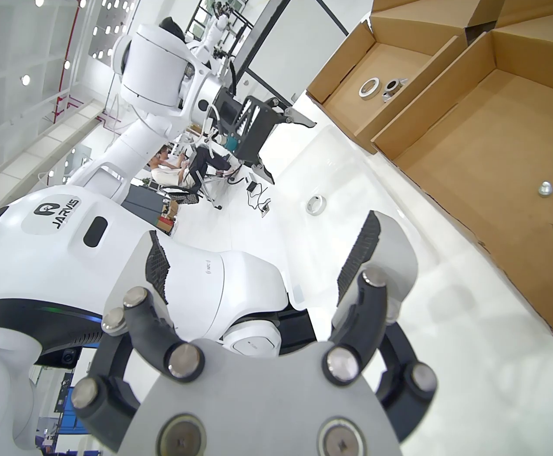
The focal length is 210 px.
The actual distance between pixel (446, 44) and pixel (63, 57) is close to 802.4 cm.
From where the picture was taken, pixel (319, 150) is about 54.5 cm away.
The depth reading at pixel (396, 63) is 44.1 cm.
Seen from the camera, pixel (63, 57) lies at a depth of 433.8 cm.
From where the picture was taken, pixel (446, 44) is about 29.0 cm away.
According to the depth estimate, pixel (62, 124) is 477.5 cm from the camera.
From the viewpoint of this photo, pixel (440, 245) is 28.4 cm away.
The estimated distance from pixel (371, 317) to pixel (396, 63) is 59.7 cm.
